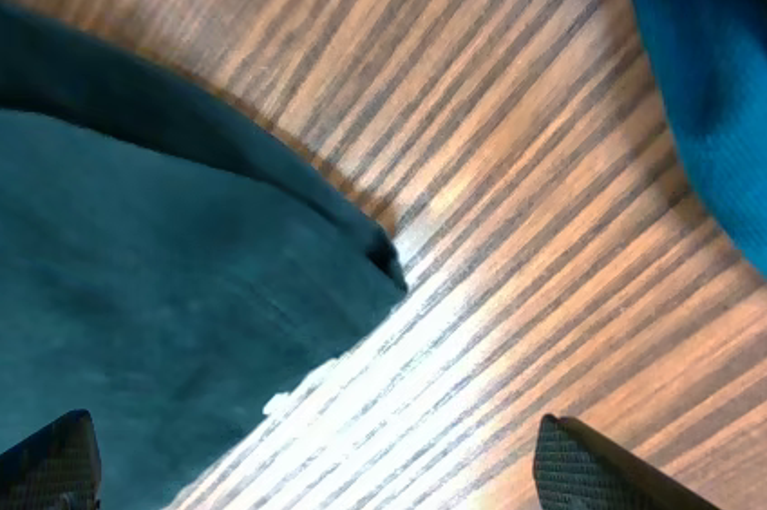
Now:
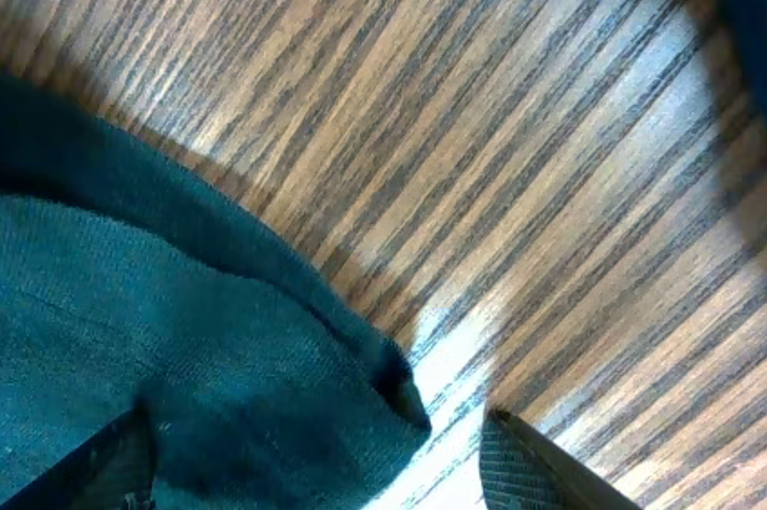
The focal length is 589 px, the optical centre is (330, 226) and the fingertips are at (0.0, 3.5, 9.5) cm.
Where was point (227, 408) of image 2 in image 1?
[239, 285]
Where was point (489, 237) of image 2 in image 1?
[445, 145]
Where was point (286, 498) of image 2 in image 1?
[293, 345]
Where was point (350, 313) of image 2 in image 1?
[345, 203]
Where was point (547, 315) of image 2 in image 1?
[487, 204]
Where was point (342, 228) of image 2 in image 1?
[333, 140]
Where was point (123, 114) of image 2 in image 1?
[157, 52]
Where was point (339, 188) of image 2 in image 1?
[330, 109]
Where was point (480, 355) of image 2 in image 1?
[437, 234]
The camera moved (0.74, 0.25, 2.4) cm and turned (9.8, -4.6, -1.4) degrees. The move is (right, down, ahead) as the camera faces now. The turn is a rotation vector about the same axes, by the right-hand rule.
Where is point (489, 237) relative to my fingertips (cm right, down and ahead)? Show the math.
In image 1: (445, 145)
Lens distortion: small
Without the rotation = (445, 145) rotated by (-9.8, 4.6, 1.4) degrees = (495, 249)
Disparity in y = 249 - 237 = 12 px
Pixels from centre = 249 - 226 = 23 px
Depth = (focal length * move down - pixels from centre * move ahead) / disparity = (589 * 0.25 - 23 * 2.4) / 12 = (147.25 - 55.2) / 12 = 92.05 / 12 = 7.7 cm
Right of the camera = (x - centre x) * depth / focal length = (489 - 330) * 7.7 / 589 = 2.1 cm
Down from the camera = (y - centre y) * depth / focal length = (237 - 226) * 7.7 / 589 = 0.1 cm
Offset = (right, down, depth) - fingertips = (2.1, 0.1, 7.7) - (0.0, 3.5, 9.5) = (2.1, -3.4, -1.8) cm
Between the fingers? no
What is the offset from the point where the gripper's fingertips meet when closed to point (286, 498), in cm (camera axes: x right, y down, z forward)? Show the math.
In image 1: (293, 345)
Lens distortion: small
Without the rotation = (293, 345) rotated by (-9.8, 4.6, 1.4) degrees = (335, 454)
Disparity in x = 335 - 286 = 49 px
Pixels from centre = 335 - 330 = 5 px
Depth = (focal length * move right - pixels from centre * move ahead) / disparity = (589 * 0.74 - 5 * 2.4) / 49 = (435.86 - 12) / 49 = 423.86 / 49 = 8.7 cm
Right of the camera = (x - centre x) * depth / focal length = (286 - 330) * 8.7 / 589 = -0.6 cm
Down from the camera = (y - centre y) * depth / focal length = (498 - 226) * 8.7 / 589 = 4.0 cm
Offset = (right, down, depth) - fingertips = (-0.6, 4.0, 8.7) - (0.0, 3.5, 9.5) = (-0.6, 0.5, -0.8) cm
Between the fingers? yes
